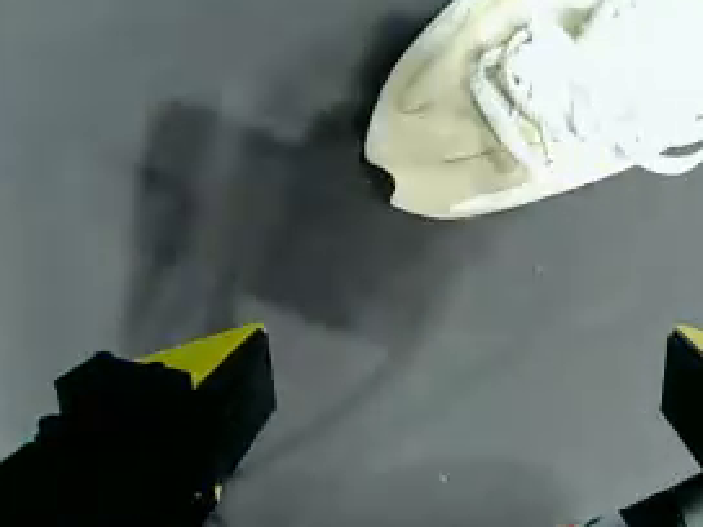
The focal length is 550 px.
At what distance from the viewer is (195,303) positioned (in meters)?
0.358

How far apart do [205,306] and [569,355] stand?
23.8 centimetres

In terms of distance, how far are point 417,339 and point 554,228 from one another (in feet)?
0.361

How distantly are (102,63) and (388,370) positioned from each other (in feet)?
0.858

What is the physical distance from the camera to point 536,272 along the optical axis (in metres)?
0.308

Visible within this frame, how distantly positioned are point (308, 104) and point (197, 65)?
0.069 m

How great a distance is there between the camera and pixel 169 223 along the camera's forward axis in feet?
1.094

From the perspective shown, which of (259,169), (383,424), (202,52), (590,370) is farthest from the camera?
(383,424)

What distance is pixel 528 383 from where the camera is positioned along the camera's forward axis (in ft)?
1.138

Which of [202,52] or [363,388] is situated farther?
[363,388]

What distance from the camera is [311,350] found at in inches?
14.09

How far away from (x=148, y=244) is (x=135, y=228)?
1.3 centimetres

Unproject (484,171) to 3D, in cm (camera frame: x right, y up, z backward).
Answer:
(5.5, 3.8, -22.2)

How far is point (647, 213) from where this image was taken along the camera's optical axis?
0.922ft

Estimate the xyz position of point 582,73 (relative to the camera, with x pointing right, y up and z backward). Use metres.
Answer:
(0.083, 0.068, -0.177)

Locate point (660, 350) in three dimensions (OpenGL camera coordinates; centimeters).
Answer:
(20.0, -6.7, -32.3)

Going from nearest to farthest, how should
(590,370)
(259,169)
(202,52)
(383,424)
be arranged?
1. (202,52)
2. (259,169)
3. (590,370)
4. (383,424)

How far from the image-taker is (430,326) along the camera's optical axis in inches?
13.21

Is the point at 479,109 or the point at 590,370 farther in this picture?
the point at 590,370

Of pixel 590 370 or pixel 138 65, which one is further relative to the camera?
pixel 590 370

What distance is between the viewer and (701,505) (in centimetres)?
64.3

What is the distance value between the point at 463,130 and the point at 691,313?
0.713 ft

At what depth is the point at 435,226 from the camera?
0.998 feet
